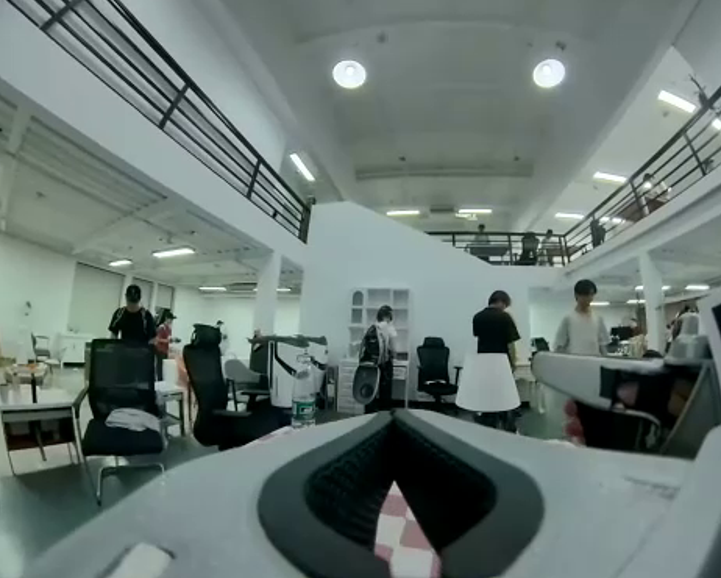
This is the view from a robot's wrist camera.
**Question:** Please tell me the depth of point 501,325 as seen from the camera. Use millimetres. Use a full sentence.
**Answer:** Seen from the camera, point 501,325 lies at a depth of 2348 mm.

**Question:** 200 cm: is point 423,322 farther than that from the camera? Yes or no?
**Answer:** Yes.

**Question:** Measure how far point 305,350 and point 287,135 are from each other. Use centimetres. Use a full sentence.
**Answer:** Taking depth into account, point 305,350 and point 287,135 are 417.5 cm apart.

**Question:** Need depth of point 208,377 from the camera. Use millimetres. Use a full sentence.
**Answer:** The z-distance from the camera to point 208,377 is 1532 mm.

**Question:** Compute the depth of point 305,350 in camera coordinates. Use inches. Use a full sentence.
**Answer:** Along the camera's viewing axis, point 305,350 is 116.9 in out.

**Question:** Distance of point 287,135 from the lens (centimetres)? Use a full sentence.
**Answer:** The distance between the lens and point 287,135 is 428.4 cm.

